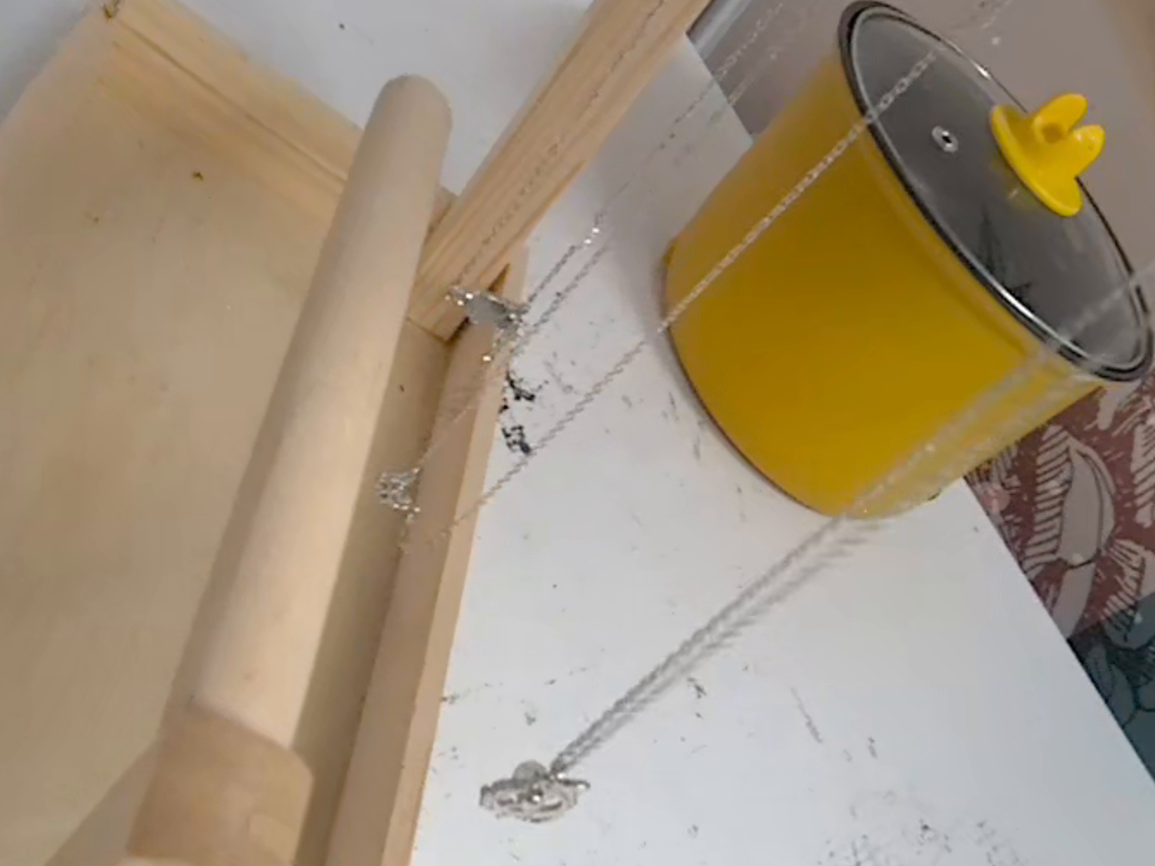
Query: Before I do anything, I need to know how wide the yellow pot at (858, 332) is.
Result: 15.2 cm
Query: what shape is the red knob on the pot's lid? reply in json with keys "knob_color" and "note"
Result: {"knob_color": "yellow", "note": "the knob isn't red, it's yellow, with a few rounded prongs sticking up"}
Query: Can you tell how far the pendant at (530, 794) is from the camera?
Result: 34.0 cm
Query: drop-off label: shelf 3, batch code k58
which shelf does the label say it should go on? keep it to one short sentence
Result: it should go on shelf 3.
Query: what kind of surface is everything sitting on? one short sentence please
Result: it's a white surface with dark scuffs and marks on it.
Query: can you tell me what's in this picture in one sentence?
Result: a tilted view of a yellow pot with a clear lid, a wooden tray-like thing with a rolling-pin-shaped wooden piece, and some silver chains with pendants.
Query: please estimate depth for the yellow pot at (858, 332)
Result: 42.6 cm
